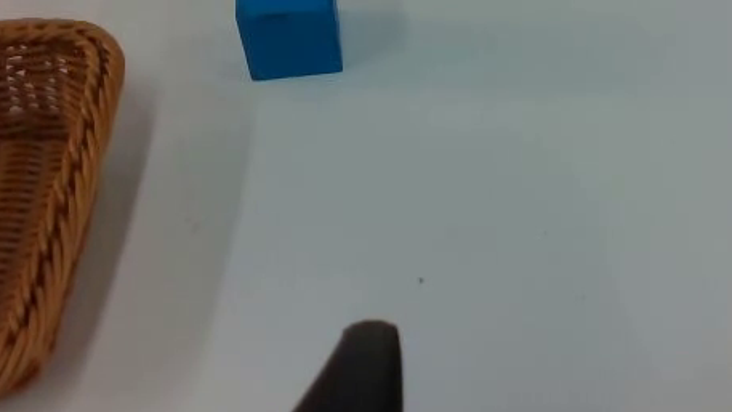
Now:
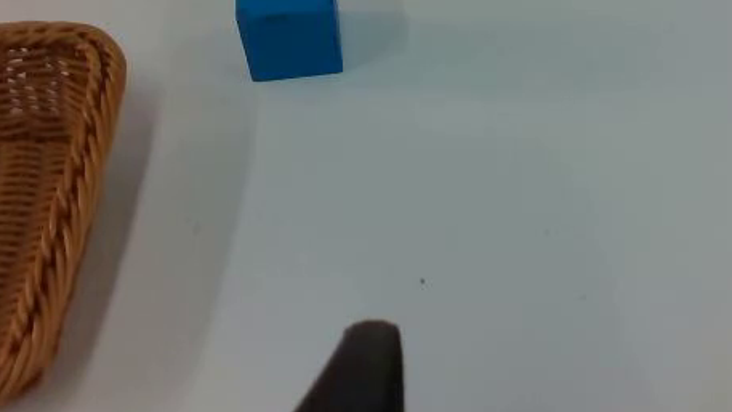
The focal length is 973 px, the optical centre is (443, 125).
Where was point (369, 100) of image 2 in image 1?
[367, 98]
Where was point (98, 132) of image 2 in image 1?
[96, 127]
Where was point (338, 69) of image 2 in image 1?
[338, 68]
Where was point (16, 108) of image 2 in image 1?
[16, 106]
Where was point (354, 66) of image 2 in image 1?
[353, 64]
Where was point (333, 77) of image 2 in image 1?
[333, 76]
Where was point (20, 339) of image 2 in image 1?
[16, 331]
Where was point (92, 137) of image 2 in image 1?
[90, 132]
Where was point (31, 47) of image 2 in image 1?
[30, 44]
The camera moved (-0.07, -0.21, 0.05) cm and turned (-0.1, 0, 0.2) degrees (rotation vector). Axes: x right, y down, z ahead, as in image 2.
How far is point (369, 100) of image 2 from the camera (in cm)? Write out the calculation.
Same point in image 1: (367, 98)
Lens distortion: small
Corrected for the turn = (367, 98) rotated by (0.1, 0, -0.2) degrees = (367, 97)
Parallax in y = 97 - 100 = -3 px, too small to triangulate
Estimated depth ≈ 51.7 cm
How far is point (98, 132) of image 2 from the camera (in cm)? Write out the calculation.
Same point in image 1: (96, 127)
Lens distortion: small
Corrected for the turn = (96, 127) rotated by (0.1, 0, -0.2) degrees = (96, 127)
Parallax in y = 127 - 132 = -5 px, too small to triangulate
Estimated depth ≈ 42.5 cm
